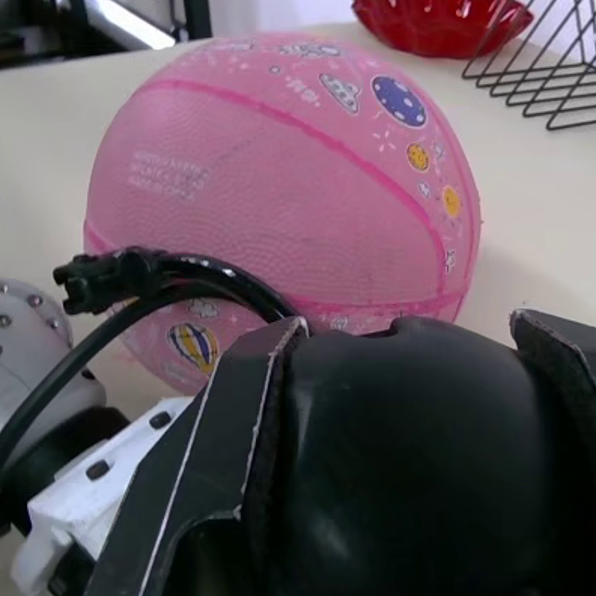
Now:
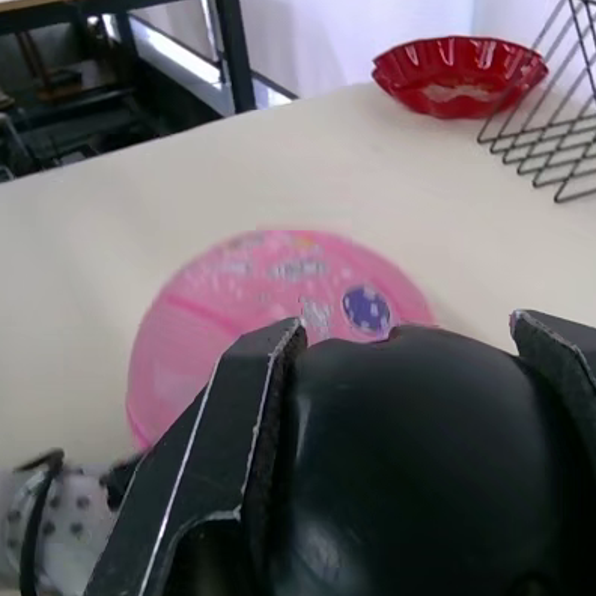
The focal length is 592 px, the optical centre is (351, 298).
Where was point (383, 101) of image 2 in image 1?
[361, 39]
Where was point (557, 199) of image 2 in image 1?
[549, 127]
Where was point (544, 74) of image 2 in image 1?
[527, 19]
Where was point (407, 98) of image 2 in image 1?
[388, 33]
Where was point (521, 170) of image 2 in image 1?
[510, 102]
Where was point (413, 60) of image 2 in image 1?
[392, 4]
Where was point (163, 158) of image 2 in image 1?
[119, 73]
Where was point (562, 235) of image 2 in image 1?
[557, 157]
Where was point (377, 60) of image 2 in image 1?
out of view
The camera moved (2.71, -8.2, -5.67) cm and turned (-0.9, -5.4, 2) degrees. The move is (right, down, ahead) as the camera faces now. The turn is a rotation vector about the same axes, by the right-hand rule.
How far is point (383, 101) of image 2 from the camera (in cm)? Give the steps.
Match in image 1: (361, 39)
Lens distortion: small
Corrected for the turn = (361, 39) rotated by (0.9, 5.4, -2) degrees = (408, 25)
Disparity in y = 25 − 101 = -76 px
Pixels from centre = 25 − 298 = -273 px
Depth = (focal length × move down − pixels from centre × move ahead) ÷ disparity = (592 × (-8.2) − (-273) × (-5.67)) ÷ (-76) = (-4854.4 − 1547.91) ÷ (-76) = -6402.31 ÷ (-76) = 84.2 cm
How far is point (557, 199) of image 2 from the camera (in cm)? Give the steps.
Match in image 1: (549, 127)
Lens distortion: small
Corrected for the turn = (549, 127) rotated by (0.9, 5.4, -2) degrees = (608, 102)
Disparity in y = 102 − 199 = -97 px
Pixels from centre = 102 − 298 = -196 px
Depth = (focal length × move down − pixels from centre × move ahead) ÷ disparity = (592 × (-8.2) − (-196) × (-5.67)) ÷ (-97) = (-4854.4 − 1111.32) ÷ (-97) = -5965.72 ÷ (-97) = 61.5 cm
